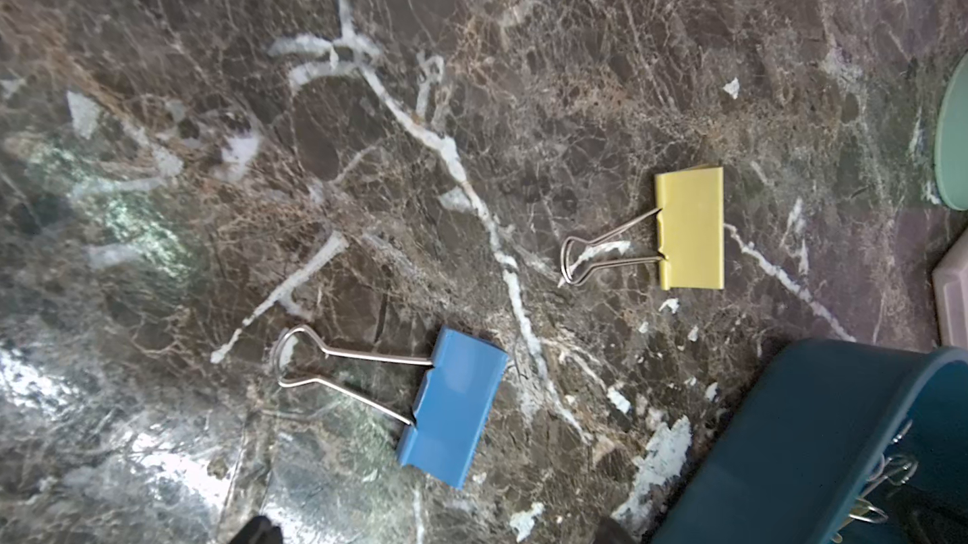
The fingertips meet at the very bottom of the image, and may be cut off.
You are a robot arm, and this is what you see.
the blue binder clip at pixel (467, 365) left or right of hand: right
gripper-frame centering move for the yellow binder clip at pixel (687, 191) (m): 0.111 right / 0.033 up
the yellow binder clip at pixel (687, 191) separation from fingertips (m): 0.175
